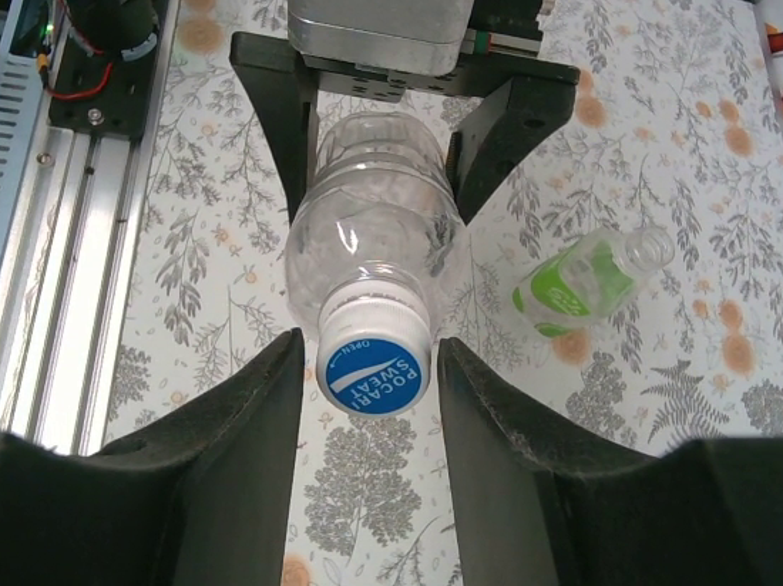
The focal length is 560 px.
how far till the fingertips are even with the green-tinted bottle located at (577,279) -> 0.180 m from the fingertips.
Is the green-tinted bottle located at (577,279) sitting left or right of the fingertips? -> right
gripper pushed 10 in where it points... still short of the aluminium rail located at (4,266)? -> No.
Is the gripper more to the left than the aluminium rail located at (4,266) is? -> No.
